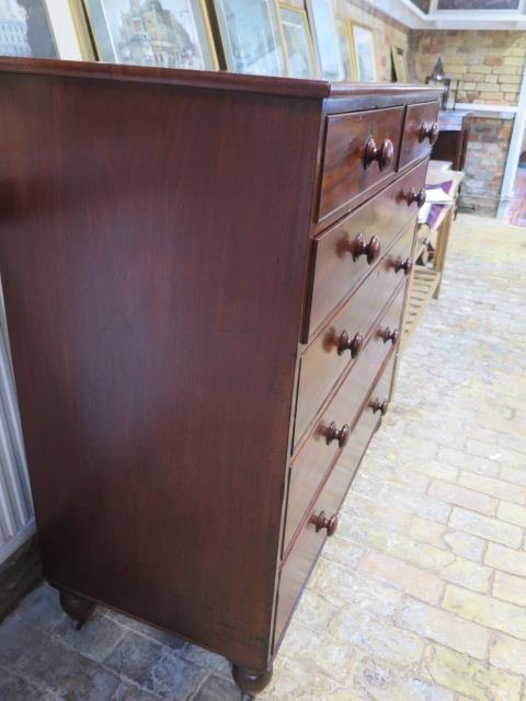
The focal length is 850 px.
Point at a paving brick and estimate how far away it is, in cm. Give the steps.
Position in the image: (444, 628)
Endpoints: (400, 610), (487, 646)
Size in pixels = √((487 - 400)² + (646 - 610)²) = 94 px
True size ≈ 22.5 cm
Depth = focal length × true size / size in pixels = 850 × 22.5 / 94 = 203.5 cm
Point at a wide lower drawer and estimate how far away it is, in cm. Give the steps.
Position in the image: (328, 506)
Endpoints: (273, 651), (393, 355)
Size in pixels = √((393 - 273)² + (651 - 355)²) = 319 px
True size ≈ 72.6 cm
Depth = focal length × true size / size in pixels = 850 × 72.6 / 319 = 193.4 cm
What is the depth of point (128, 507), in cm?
173.3
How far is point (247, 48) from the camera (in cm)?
231.4
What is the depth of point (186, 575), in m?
1.732
